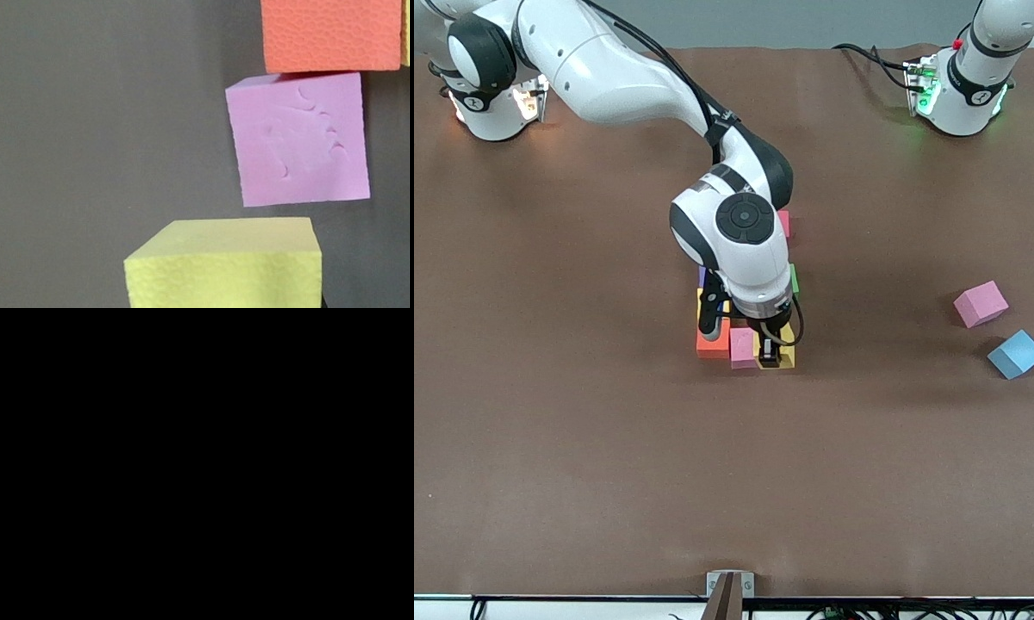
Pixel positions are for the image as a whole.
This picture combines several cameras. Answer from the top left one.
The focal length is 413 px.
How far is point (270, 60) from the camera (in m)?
0.186
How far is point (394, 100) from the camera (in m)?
0.242
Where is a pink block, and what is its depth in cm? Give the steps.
Location: (299, 138)
Endpoints: (234, 143), (364, 133)
Size in the image = sqrt((364 - 234)**2 + (143 - 133)**2) = 130 px
Physical size ~ 6.1 cm
Depth = focal length * physical size / size in the image = 413 * 6.1 / 130 = 19.4 cm
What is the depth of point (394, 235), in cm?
26.6
